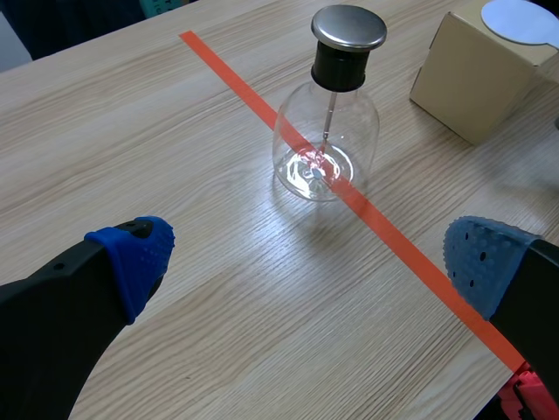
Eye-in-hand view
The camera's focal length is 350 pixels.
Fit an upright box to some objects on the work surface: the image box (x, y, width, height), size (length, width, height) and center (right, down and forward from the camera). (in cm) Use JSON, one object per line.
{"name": "clear glass bottle", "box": [273, 5, 114, 196], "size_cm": [8.5, 5.6, 15.4], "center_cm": [3.9, -6.9, 28.0]}

